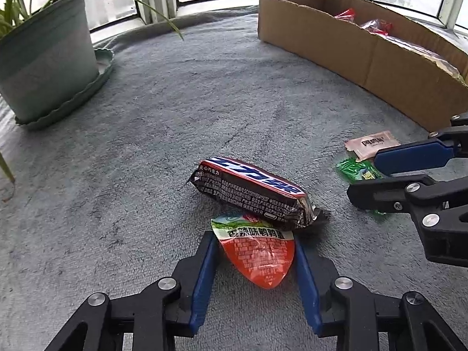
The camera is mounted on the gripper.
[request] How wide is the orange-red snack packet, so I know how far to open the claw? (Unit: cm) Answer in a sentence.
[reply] The real width of the orange-red snack packet is roughly 4 centimetres.
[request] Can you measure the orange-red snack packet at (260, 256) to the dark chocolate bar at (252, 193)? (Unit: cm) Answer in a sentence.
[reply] The distance separating the orange-red snack packet and the dark chocolate bar is roughly 3 centimetres.
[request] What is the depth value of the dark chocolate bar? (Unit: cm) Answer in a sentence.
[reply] The dark chocolate bar is at a depth of 11 centimetres.
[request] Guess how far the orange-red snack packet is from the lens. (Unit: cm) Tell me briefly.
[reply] The orange-red snack packet sits 10 centimetres from the camera.
